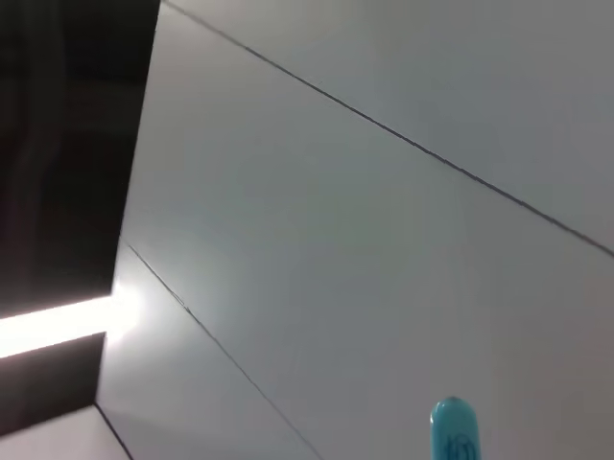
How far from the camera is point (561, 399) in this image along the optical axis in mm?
495

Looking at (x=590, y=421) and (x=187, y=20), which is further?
(x=187, y=20)

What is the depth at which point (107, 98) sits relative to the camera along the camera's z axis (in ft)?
8.853

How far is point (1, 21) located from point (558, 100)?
7.464ft

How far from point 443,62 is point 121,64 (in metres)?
2.439

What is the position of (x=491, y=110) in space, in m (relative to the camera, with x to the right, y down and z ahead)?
(0.156, -0.105, 0.509)

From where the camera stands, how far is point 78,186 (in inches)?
109.04

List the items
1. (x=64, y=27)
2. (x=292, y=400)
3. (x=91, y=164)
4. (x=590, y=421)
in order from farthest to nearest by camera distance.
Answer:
(x=91, y=164) > (x=64, y=27) > (x=292, y=400) > (x=590, y=421)

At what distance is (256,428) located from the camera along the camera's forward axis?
2.631 feet

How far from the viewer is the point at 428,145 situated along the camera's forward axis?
1.829 ft

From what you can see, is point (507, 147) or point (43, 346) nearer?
point (507, 147)

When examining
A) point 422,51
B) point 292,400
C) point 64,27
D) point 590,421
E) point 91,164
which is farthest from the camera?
point 91,164

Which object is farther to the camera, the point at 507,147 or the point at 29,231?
the point at 29,231

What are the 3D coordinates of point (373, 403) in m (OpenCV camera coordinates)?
(0.067, 0.191, 0.645)

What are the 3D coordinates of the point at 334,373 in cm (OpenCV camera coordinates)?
(2.5, 16.7, 68.3)

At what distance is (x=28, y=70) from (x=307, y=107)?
207.2 cm

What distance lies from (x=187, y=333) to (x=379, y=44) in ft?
1.765

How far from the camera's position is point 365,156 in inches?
24.15

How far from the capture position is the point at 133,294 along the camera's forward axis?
101.3cm

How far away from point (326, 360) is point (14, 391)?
2.543 metres

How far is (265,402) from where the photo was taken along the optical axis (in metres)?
0.782

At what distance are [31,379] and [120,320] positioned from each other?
203.1cm

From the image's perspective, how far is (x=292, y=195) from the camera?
0.699m
